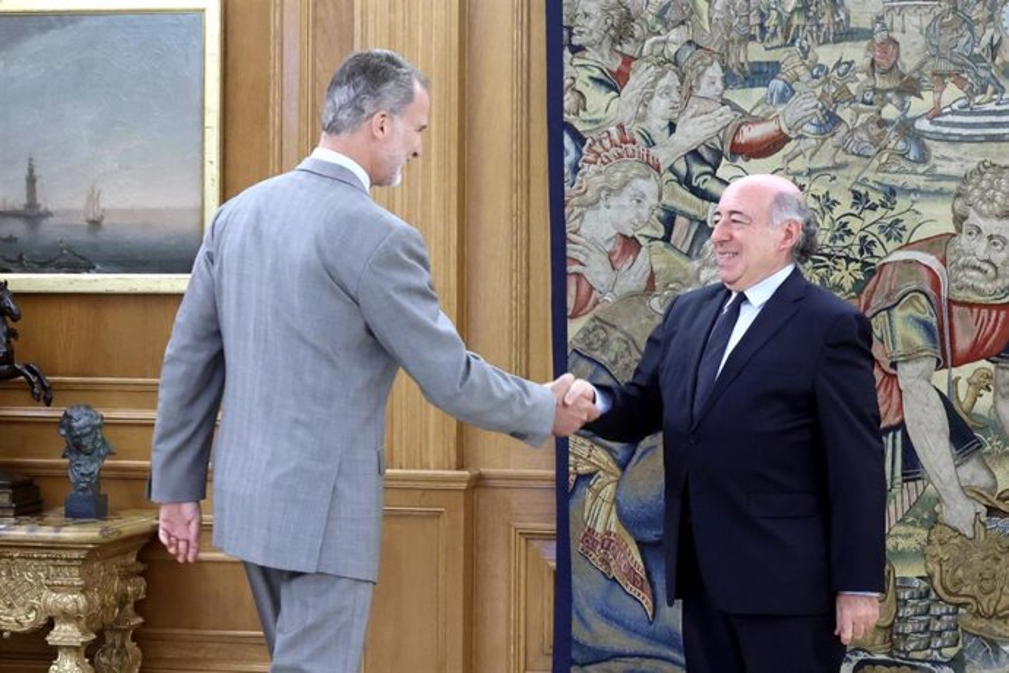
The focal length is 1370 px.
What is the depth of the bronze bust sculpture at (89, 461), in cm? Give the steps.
Edges: (83, 405), (90, 519)
Actual size ≈ 38.3 cm
Apparent size = √((90 - 83)² + (519 - 405)²) = 114 px
Depth = focal length × actual size / apparent size = 1370 × 38.3 / 114 = 460.3 cm
